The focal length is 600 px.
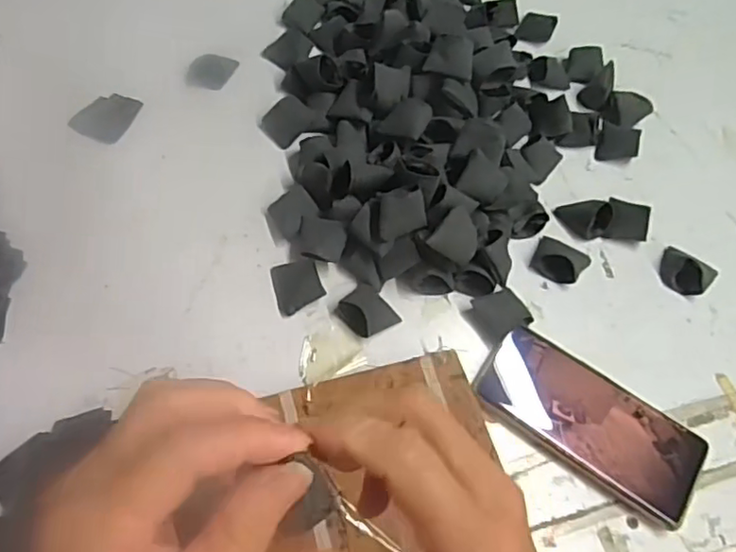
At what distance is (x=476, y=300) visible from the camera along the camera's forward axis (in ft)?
1.635

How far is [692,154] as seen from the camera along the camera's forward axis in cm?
61.3

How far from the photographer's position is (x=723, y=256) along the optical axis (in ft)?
1.862

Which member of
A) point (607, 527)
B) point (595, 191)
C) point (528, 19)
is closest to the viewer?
point (607, 527)

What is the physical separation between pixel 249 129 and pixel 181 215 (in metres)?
0.109

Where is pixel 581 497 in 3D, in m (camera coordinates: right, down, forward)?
(0.149, 0.156, 0.452)

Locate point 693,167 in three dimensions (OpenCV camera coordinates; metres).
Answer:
(0.307, -0.105, 0.604)

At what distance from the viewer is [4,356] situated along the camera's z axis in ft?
1.401

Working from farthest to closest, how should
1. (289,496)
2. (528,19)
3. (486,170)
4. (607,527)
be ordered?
(528,19), (486,170), (607,527), (289,496)

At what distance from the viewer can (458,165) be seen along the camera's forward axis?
0.515 metres

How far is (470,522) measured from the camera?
7.48 inches

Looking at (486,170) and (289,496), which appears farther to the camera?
(486,170)

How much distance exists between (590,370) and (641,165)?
22.6 cm

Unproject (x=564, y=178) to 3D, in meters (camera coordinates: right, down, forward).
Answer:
(0.183, -0.094, 0.585)

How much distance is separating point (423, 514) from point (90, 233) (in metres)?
0.394

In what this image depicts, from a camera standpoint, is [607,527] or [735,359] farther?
[735,359]

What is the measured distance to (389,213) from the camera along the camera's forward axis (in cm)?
46.6

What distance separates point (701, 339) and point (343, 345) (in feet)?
0.977

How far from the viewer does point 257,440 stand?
0.186 meters

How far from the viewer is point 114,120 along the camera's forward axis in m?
0.531

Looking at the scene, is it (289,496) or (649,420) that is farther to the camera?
(649,420)

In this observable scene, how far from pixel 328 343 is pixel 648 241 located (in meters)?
0.308

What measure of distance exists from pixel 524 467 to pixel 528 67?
0.401 meters
